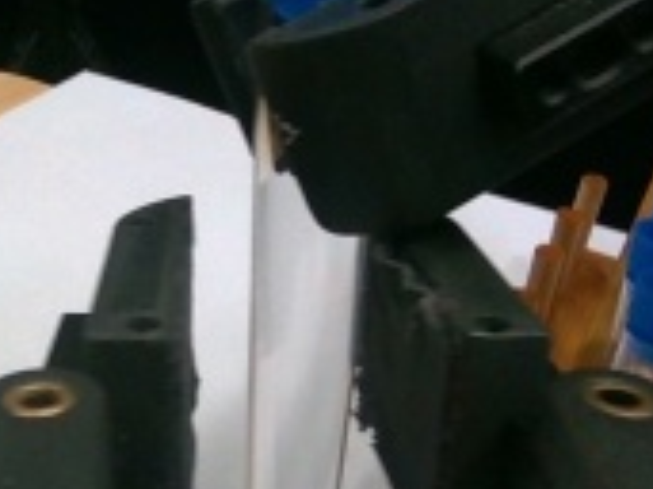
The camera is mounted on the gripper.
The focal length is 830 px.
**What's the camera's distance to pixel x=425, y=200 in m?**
Pixel x=425, y=200 has a depth from the camera of 0.088 meters.

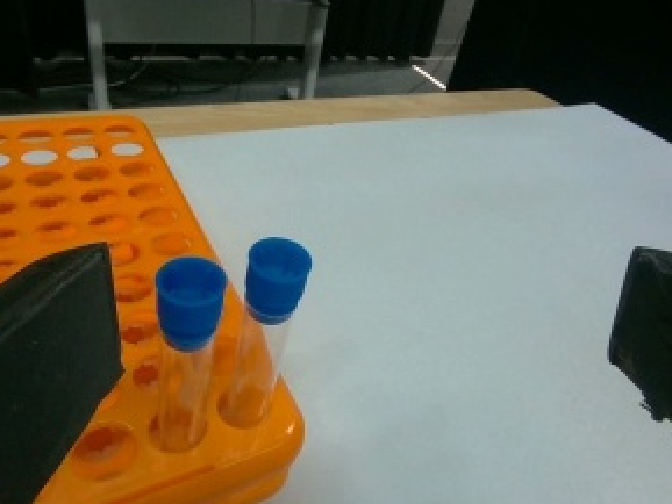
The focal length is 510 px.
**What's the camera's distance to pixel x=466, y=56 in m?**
Pixel x=466, y=56 has a depth from the camera of 1.567 meters.

